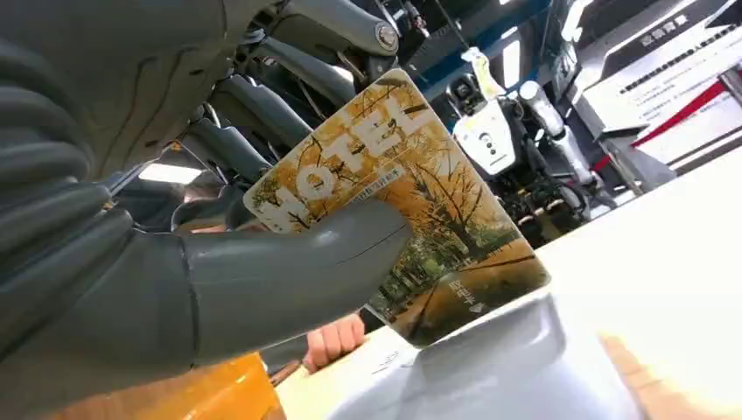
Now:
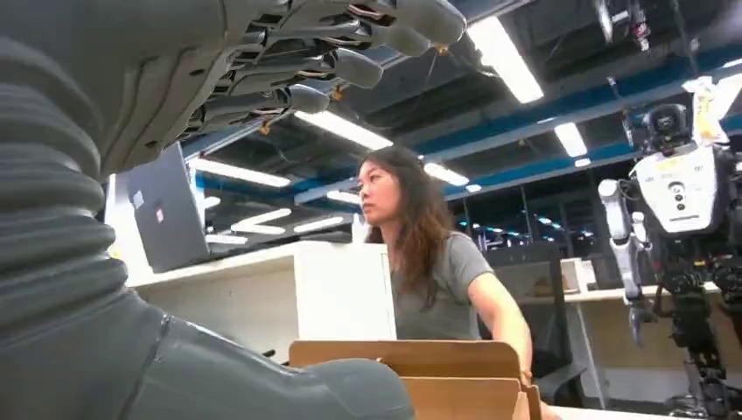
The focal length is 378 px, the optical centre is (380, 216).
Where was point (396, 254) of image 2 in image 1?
hidden
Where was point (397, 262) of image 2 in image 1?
hidden
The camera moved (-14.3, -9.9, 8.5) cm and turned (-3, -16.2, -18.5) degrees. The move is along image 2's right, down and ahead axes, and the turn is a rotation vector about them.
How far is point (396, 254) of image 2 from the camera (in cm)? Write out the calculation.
Match in image 1: hidden, so can't triangulate
Depth by eye ≈ 93.4 cm
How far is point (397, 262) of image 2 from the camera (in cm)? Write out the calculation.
Match in image 1: hidden, so can't triangulate
Depth by eye ≈ 93.1 cm
